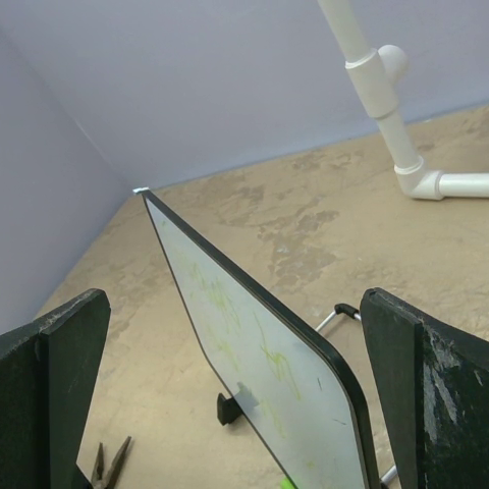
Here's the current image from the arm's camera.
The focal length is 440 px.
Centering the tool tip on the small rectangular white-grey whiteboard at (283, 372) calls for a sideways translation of 25 mm to the right.
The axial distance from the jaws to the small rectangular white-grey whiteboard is 30 mm.
